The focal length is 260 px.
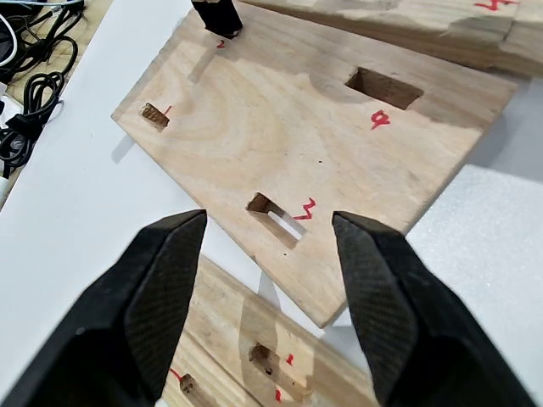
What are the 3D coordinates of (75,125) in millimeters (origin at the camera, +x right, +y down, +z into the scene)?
(-221, -97, 294)

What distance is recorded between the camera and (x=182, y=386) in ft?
0.505

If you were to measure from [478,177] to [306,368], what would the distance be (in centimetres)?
13.1

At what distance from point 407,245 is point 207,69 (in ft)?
0.604

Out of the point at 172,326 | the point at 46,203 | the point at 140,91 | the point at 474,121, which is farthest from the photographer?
the point at 46,203

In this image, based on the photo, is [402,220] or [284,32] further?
[284,32]

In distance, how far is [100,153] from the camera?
0.262 meters

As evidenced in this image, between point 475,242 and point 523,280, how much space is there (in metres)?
0.024

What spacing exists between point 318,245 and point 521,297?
9.2 cm

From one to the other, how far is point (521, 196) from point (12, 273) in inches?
16.89

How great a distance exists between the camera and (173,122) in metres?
0.189

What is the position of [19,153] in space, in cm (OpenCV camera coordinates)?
(-31.2, -7.1, 31.7)

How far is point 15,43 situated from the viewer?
443mm

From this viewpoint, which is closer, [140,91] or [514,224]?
[514,224]

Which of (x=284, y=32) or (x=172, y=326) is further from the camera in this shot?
(x=284, y=32)

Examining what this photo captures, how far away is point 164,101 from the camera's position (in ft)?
0.652

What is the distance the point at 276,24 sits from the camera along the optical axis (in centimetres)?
17.4

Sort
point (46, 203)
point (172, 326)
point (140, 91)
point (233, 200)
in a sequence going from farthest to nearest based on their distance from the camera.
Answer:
point (46, 203) → point (140, 91) → point (233, 200) → point (172, 326)

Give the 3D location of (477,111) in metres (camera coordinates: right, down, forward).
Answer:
(0.091, -0.043, 0.112)

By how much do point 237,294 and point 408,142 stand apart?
0.123 meters

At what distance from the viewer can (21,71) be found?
422 mm

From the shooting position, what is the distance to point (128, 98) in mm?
217

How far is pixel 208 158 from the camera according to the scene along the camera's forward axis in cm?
16.8
